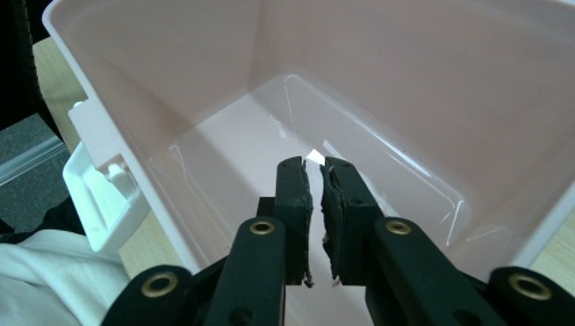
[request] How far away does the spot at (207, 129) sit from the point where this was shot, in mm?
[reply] around 261 mm
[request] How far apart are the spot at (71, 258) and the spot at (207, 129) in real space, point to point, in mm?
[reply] around 151 mm
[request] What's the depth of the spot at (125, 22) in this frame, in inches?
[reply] around 6.9 in
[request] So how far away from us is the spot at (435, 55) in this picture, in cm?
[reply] around 16.0 cm
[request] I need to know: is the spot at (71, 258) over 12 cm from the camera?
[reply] yes
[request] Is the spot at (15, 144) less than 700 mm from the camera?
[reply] no
